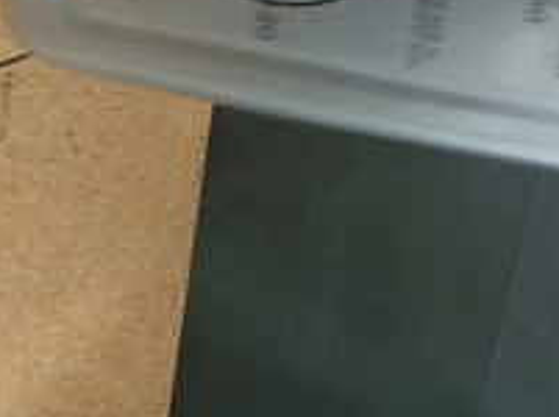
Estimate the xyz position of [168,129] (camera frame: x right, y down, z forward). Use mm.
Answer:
(-56, -40, 444)

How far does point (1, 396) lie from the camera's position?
331mm

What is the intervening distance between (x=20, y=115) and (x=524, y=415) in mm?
343

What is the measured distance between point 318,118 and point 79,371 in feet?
0.96

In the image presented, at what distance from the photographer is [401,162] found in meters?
0.49

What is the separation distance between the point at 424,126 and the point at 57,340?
0.27 meters

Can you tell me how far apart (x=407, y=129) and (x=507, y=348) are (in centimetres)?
38.6

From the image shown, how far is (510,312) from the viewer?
0.49 m

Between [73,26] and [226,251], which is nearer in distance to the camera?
[73,26]

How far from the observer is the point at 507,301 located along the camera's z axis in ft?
1.59

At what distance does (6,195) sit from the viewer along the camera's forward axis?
0.30 metres

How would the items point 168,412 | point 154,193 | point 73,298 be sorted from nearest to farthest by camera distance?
point 73,298
point 154,193
point 168,412

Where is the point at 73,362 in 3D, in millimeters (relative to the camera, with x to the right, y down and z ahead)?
(-92, 69, 391)

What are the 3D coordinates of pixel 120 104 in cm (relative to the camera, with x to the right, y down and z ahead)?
(-6.9, -4.5, 38.2)

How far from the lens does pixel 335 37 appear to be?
133 millimetres

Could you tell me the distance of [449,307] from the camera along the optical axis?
49.6 cm

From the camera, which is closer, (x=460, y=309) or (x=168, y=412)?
(x=460, y=309)

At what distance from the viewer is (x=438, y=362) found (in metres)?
0.51

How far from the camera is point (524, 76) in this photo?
0.430ft

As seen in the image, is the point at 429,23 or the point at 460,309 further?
the point at 460,309

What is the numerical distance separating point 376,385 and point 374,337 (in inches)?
1.23

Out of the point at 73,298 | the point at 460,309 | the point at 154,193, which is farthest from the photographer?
the point at 460,309
